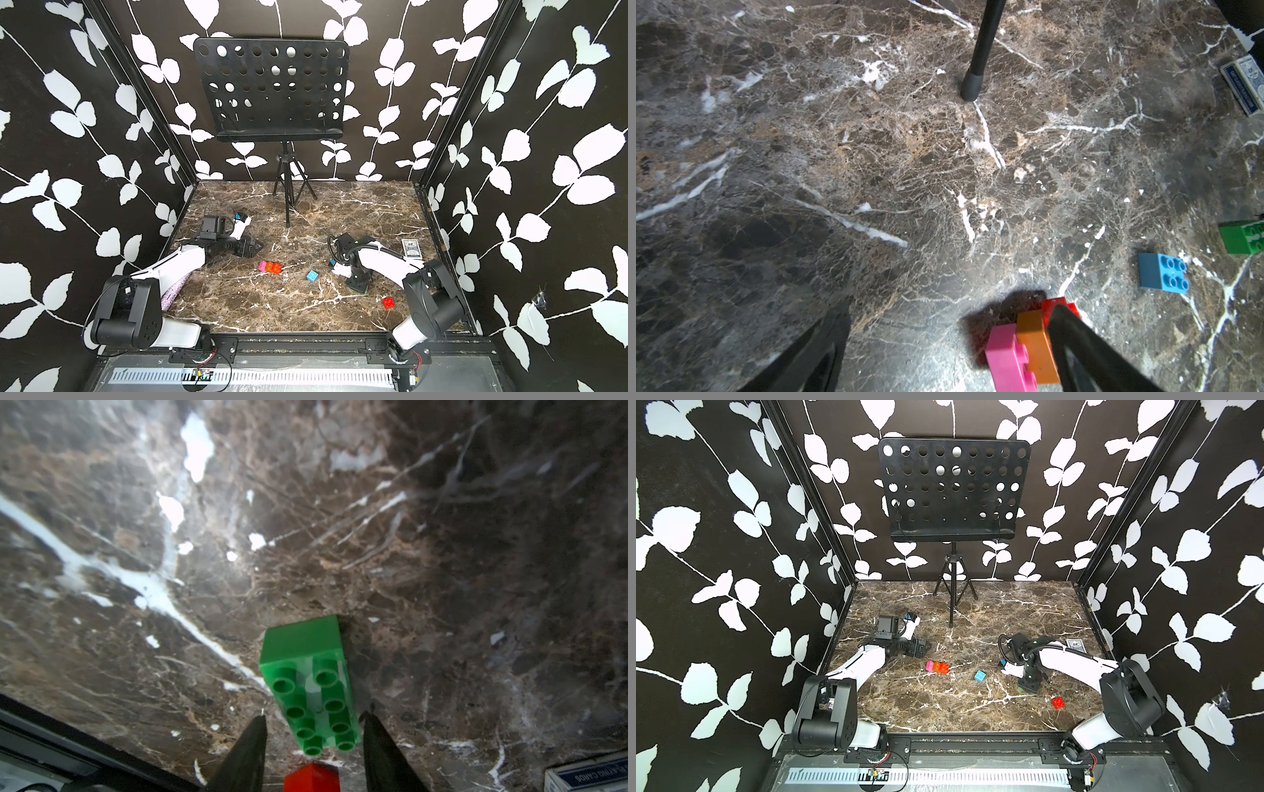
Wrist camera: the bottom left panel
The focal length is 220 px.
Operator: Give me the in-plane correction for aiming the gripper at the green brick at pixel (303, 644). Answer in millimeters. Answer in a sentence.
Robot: It needs 4 mm to the left and 37 mm up.
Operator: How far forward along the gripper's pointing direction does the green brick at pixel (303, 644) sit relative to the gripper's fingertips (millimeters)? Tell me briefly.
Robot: Around 5 mm forward.
